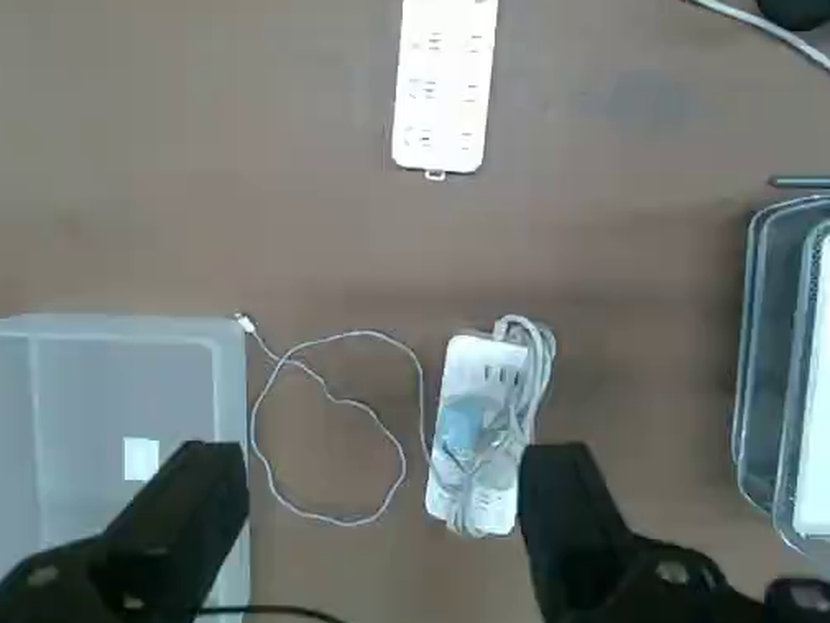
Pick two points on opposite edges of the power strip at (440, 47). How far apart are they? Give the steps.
Physical size ≈ 8.1 cm
Edges: (399, 44), (492, 52)
Size in pixels = √((492 - 399)² + (52 - 44)²) = 93 px
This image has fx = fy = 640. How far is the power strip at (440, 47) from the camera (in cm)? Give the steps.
Depth = focal length × physical size / size in pixels = 640 × 8.1 / 93 = 55.7 cm
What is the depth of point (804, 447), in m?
0.446
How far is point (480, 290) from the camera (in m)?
0.601
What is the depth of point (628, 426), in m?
0.618
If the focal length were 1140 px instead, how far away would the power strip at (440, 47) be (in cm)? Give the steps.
Depth = focal length × physical size / size in pixels = 1140 × 8.1 / 93 = 99.3 cm
